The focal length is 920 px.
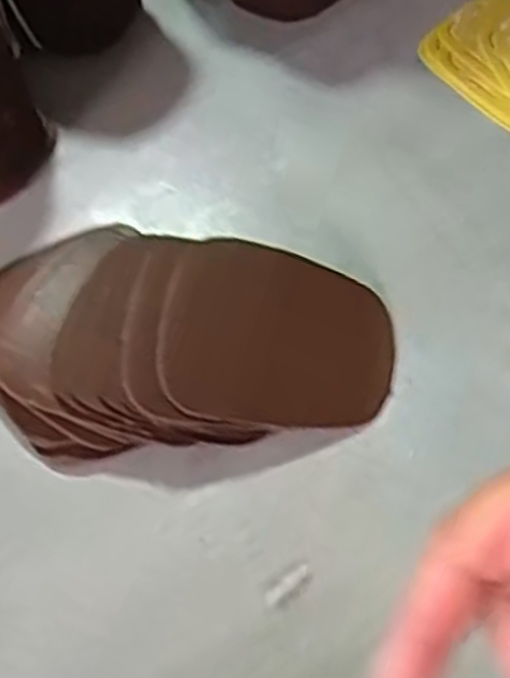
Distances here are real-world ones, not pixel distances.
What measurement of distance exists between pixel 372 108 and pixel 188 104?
85 millimetres

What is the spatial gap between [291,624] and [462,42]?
0.27 metres

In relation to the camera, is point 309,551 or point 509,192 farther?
point 509,192

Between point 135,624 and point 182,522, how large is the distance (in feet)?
0.11

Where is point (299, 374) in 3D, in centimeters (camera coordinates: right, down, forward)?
(1.6, 1.2, 33.2)

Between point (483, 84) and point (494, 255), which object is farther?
point (483, 84)

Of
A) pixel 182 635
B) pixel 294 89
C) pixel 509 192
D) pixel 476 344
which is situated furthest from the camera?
pixel 294 89

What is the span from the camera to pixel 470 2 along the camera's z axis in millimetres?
436

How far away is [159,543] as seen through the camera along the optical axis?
321 millimetres

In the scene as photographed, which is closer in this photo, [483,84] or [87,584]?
[87,584]

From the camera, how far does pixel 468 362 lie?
0.34 meters

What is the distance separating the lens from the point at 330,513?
1.043ft

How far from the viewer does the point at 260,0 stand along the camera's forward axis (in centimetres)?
45.0

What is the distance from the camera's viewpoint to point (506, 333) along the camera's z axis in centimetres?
34.3

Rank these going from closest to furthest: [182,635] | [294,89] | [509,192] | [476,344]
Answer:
[182,635], [476,344], [509,192], [294,89]

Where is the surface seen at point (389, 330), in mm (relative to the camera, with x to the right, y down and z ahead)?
(51, -3, 350)

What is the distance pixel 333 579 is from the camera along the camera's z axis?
1.009ft

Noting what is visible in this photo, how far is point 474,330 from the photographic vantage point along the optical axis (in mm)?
345

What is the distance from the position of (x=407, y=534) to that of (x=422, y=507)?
1.0cm

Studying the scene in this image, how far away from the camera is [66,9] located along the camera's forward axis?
1.346 feet

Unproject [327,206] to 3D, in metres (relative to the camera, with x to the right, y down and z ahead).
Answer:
(0.030, -0.055, 0.382)

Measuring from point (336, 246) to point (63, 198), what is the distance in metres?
0.12

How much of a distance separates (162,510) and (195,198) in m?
0.13
